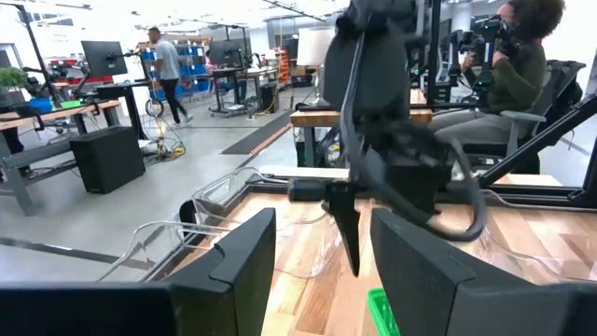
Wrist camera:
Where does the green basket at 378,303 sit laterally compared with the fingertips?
7.5 centimeters right

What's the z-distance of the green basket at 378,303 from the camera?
About 33.2 centimeters

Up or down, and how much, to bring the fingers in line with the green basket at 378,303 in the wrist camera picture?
19.6 centimeters down

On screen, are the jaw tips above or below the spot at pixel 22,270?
Above

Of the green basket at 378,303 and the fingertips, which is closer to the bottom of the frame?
The green basket at 378,303

